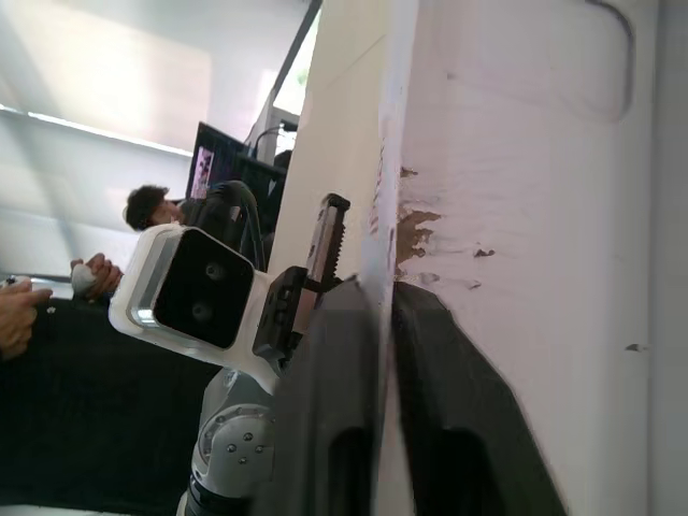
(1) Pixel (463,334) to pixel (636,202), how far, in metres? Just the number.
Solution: 0.116
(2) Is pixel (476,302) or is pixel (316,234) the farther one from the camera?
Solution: pixel (316,234)
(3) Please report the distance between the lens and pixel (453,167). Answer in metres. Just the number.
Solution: 0.132
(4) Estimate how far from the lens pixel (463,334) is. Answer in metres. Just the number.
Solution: 0.073
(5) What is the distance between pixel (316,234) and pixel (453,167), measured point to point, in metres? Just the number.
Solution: 0.076
